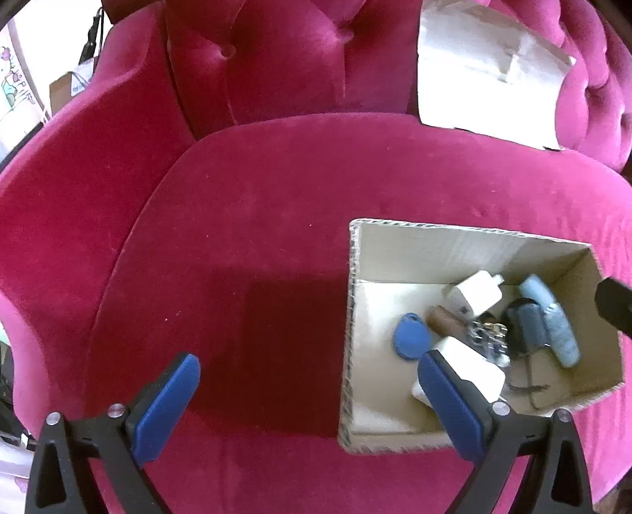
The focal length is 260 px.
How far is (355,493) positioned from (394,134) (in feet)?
1.207

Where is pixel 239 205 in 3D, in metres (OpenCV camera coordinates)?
(-0.082, -0.056, 0.276)

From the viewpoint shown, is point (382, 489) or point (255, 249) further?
point (255, 249)

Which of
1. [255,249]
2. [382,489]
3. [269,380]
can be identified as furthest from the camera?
[255,249]

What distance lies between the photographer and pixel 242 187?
29.4cm

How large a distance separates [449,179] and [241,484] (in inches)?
12.57

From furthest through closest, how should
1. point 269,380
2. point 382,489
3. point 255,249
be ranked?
point 255,249, point 269,380, point 382,489

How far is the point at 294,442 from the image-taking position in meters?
0.138

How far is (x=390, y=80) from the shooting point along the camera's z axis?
1.015 ft

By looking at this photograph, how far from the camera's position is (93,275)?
23.6 cm

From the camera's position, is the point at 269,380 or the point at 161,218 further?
the point at 161,218

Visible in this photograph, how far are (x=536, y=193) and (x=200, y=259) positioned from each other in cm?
35.8

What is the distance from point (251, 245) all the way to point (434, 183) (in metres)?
0.189

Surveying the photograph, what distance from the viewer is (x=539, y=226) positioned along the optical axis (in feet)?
0.614

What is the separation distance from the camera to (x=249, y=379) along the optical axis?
0.167m

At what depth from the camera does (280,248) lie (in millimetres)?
230

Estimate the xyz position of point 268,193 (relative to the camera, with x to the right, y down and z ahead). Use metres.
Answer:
(-0.050, -0.068, 0.278)

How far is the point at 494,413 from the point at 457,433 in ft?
0.054

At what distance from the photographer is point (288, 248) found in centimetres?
22.9

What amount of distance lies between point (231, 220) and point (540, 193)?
0.336 meters

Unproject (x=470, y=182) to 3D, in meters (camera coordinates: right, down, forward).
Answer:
(0.159, -0.081, 0.238)

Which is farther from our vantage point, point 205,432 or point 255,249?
point 255,249

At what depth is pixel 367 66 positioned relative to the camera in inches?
11.66
